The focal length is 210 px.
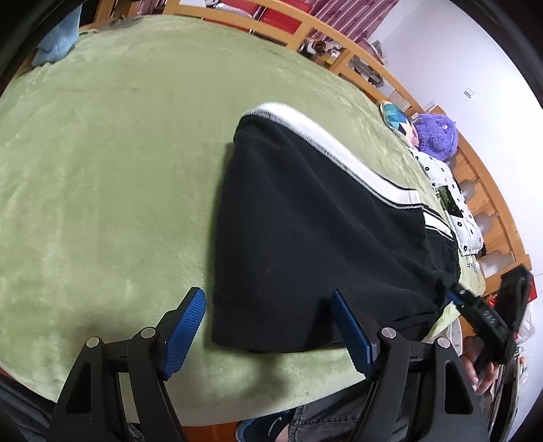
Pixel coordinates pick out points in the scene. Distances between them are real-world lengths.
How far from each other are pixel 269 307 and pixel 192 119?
0.23 metres

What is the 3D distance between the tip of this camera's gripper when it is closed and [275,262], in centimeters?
1.9

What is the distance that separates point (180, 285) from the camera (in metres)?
0.13

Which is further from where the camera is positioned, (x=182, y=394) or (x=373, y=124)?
(x=373, y=124)

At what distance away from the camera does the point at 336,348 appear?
166 mm

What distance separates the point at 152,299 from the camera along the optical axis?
0.390 feet

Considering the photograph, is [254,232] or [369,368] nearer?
[369,368]

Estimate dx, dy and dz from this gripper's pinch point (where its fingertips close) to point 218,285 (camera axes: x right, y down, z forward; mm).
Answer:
(-33, -3, 3)

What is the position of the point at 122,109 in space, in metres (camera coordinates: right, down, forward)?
(-0.176, -0.153, 0.171)

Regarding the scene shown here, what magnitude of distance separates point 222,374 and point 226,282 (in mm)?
66

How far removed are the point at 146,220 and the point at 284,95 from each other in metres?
0.39

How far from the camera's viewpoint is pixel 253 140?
0.550 ft

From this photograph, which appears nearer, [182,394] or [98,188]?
[182,394]

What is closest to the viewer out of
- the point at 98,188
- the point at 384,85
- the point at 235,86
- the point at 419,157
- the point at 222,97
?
the point at 98,188

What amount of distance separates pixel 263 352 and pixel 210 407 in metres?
0.06

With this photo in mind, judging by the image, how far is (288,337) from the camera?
0.392 feet

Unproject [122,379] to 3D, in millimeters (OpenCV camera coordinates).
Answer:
(-92, 89, 83)

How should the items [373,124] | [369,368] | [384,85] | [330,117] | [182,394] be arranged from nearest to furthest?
[369,368] → [182,394] → [330,117] → [373,124] → [384,85]

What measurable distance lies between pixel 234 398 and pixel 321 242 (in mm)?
135

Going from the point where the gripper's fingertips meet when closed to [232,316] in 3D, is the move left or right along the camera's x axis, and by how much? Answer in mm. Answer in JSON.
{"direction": "left", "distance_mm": 22}

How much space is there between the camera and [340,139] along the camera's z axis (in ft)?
1.28

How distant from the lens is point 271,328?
118 millimetres

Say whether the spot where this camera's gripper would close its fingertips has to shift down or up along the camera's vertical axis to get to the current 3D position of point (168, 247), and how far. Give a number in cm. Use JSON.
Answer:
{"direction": "up", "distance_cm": 2.7}

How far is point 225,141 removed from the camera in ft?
0.72

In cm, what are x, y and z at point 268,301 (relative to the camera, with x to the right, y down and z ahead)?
(0.0, 3.8, 12.0)

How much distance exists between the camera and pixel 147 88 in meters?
0.21

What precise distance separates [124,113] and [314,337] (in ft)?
0.97
